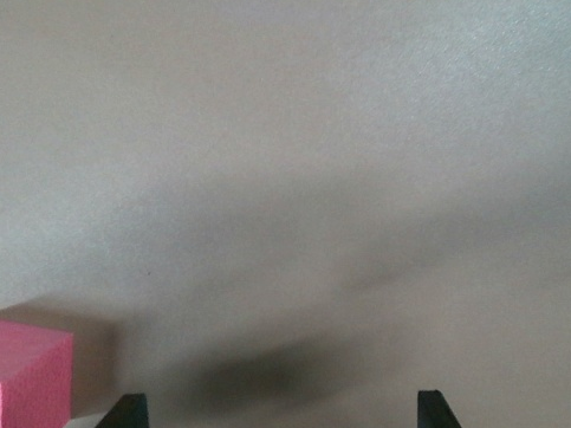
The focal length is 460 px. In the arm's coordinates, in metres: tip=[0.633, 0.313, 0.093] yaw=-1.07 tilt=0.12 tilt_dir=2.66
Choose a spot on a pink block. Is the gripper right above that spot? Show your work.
Pink block: pixel (0, 371)
Where the gripper would land: (310, 307)
Offset right in the picture ≈ -0.148 m
Offset up in the picture ≈ -0.017 m
Picture right, in the arm's axes = (cos(yaw), sin(yaw)) = (cos(-1.07), sin(-1.07)) = (0.480, -0.877)
Picture up, in the arm's axes = (-sin(yaw), cos(yaw)) = (0.877, 0.480)
Move = offset right × picture right + offset up × picture up = -0.148 × (0.480, -0.877) + (-0.017) × (0.877, 0.480) = (-0.086, 0.122) m
Target = tip + move = (0.633, 0.313) + (-0.086, 0.122) = (0.547, 0.435) m
Distance to move = √((-0.086)² + 0.122²) = 0.149 m
Lined up (within 0.02 m)? 0.149 ≥ 0.02, so no
